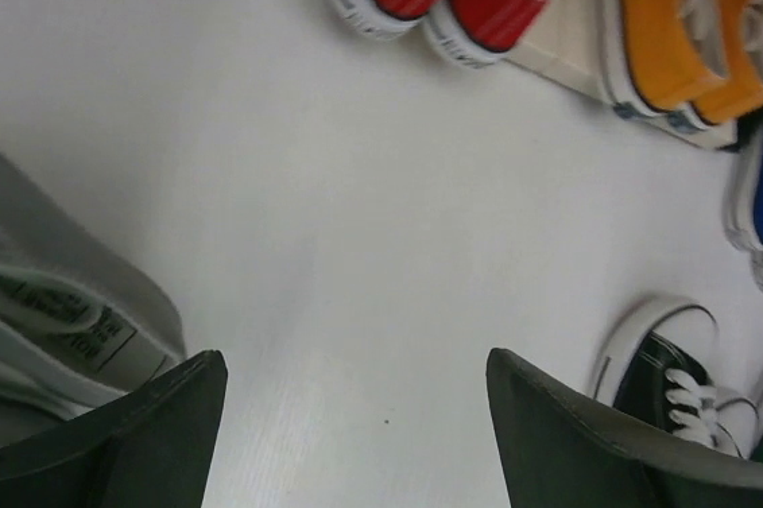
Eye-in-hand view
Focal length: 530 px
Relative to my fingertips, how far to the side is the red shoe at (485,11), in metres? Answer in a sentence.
The lateral offset of the red shoe at (485,11) from the gripper fingertips is 0.070 metres right.
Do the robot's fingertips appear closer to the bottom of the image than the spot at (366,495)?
No.
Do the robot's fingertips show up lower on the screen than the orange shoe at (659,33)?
Yes.
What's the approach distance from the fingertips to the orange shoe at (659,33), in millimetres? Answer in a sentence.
The orange shoe at (659,33) lies ahead of the gripper tips, along the gripper axis, by 292 millimetres.
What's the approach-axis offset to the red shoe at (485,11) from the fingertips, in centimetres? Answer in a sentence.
Moving straight along its axis, the tool tip reaches the level of the red shoe at (485,11) after 22.1 centimetres.
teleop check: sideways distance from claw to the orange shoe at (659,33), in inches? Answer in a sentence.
Compared with the fingertips, the orange shoe at (659,33) sits off to the side by 8.3 inches right.
